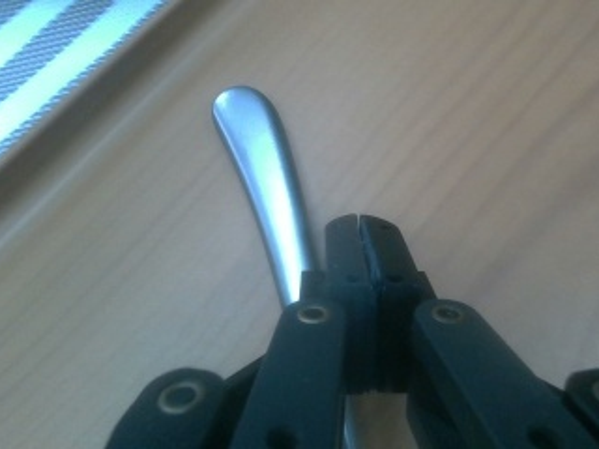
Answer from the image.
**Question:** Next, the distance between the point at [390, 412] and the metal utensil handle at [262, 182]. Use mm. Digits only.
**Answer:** 69

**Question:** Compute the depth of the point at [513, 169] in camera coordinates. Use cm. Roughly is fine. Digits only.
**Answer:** 12

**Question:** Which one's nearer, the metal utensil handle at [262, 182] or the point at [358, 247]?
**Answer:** point at [358, 247]

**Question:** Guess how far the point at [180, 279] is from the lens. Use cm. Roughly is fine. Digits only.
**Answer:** 11

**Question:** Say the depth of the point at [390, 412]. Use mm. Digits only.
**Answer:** 95

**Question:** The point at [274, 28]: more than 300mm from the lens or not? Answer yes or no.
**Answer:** no

